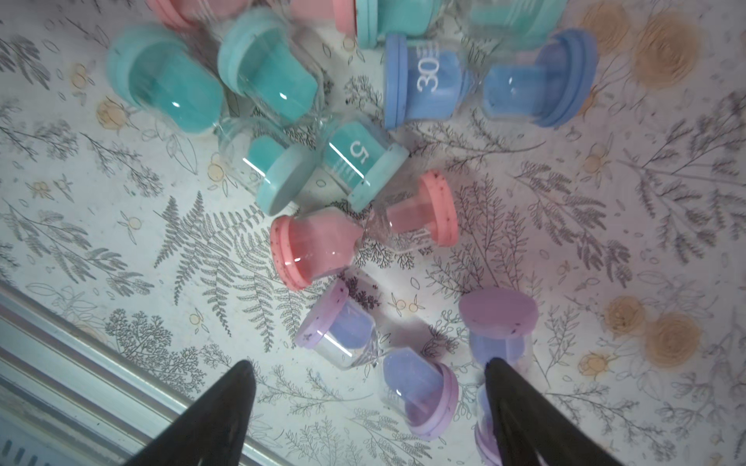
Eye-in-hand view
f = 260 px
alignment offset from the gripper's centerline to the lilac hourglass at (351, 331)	1.1 cm left; 3.1 cm down
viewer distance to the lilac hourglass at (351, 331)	15.3 cm
